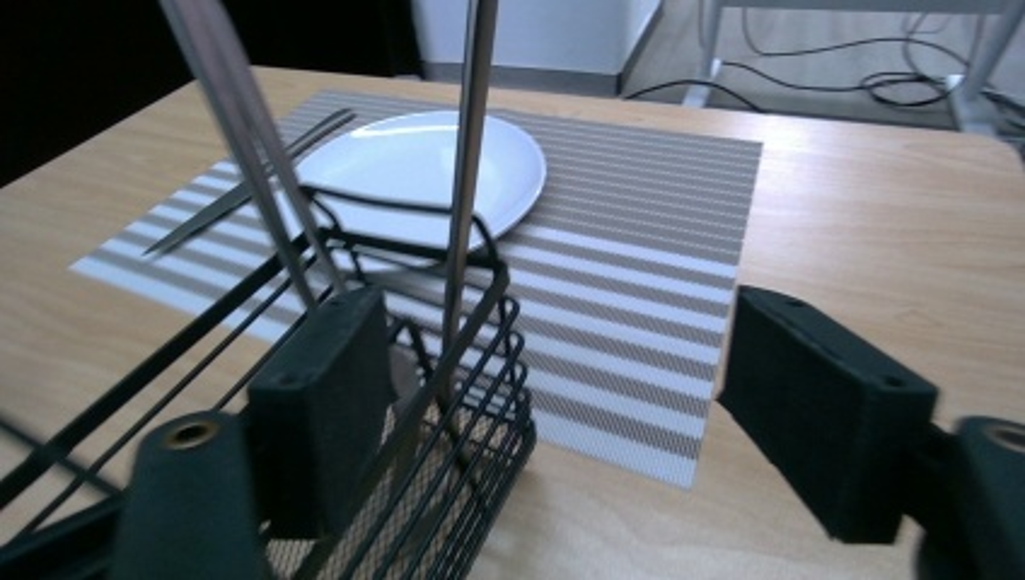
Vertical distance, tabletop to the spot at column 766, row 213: 0 millimetres
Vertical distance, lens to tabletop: 233 millimetres
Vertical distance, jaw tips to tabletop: 146 millimetres
